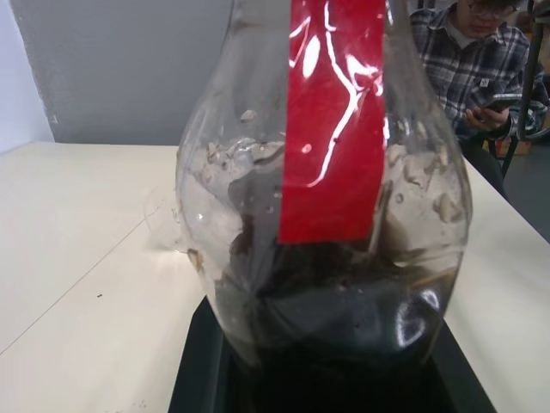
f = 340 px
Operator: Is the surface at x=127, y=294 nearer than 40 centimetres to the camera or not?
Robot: yes
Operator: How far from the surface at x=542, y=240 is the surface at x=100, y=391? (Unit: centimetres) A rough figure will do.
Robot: about 41 centimetres
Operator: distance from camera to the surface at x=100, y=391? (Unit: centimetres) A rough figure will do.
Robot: about 20 centimetres
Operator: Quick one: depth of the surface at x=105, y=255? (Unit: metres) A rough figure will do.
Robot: about 0.32 metres
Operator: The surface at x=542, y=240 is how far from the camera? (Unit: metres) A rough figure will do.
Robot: about 0.34 metres
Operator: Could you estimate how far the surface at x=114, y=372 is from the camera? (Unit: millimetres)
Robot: about 209 millimetres
